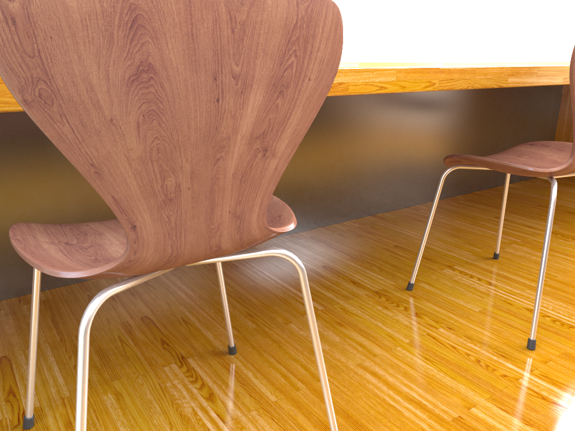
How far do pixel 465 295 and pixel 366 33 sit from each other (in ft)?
5.18

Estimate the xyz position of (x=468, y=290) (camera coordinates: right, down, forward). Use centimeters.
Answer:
(51, 21, 140)

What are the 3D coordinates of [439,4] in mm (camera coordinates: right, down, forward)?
(724, -1001, 2365)

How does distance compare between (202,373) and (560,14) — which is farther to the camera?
(560,14)

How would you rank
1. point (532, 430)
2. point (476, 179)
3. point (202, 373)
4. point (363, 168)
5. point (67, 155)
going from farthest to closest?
point (476, 179), point (363, 168), point (202, 373), point (532, 430), point (67, 155)

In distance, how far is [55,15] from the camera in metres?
0.43

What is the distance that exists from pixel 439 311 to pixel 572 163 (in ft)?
1.54

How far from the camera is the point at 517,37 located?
149 inches

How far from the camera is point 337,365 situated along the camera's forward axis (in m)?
1.06

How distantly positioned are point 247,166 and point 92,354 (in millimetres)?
719

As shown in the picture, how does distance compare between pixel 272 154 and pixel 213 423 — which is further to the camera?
pixel 213 423

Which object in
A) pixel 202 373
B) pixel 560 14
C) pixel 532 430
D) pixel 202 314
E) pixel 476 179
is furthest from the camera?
pixel 560 14

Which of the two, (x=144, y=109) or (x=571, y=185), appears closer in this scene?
(x=144, y=109)

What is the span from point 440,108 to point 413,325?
1.23 meters

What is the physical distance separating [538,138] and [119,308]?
7.61ft

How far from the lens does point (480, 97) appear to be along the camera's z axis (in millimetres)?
2277

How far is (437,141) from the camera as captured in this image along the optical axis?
2.18 m

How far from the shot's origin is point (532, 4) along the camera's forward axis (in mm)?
3869

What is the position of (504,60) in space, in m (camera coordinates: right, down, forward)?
(1.70, -1.22, 3.90)

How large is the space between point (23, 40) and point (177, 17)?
0.14 metres

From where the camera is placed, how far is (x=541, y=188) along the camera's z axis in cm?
250

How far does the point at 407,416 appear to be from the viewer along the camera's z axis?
906mm

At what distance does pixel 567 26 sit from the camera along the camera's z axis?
12.1 feet
